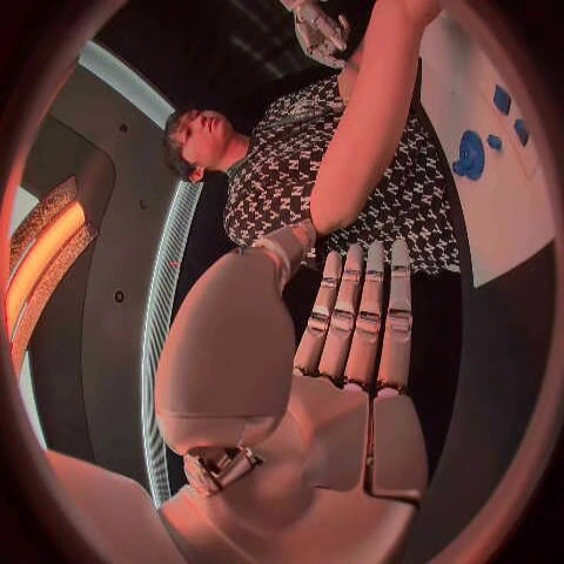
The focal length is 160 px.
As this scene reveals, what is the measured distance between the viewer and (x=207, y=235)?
1.27m

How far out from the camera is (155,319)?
123.2cm

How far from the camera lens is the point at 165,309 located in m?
1.31

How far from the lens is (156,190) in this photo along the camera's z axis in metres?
1.14

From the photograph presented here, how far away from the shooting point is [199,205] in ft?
4.81

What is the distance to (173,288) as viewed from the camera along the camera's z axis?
138.5 cm

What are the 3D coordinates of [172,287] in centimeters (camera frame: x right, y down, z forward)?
(-111.7, 4.5, 137.3)

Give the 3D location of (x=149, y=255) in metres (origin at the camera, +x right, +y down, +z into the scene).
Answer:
(-1.251, -0.197, 1.177)

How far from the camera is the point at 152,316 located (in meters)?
1.20

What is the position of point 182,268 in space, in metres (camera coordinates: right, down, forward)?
(-1.023, -0.108, 1.429)

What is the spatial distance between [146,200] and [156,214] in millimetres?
154

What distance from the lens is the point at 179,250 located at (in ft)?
4.63

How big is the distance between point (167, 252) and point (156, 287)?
0.29 metres

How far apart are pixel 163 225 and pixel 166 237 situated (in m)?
0.11

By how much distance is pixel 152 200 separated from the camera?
3.678ft
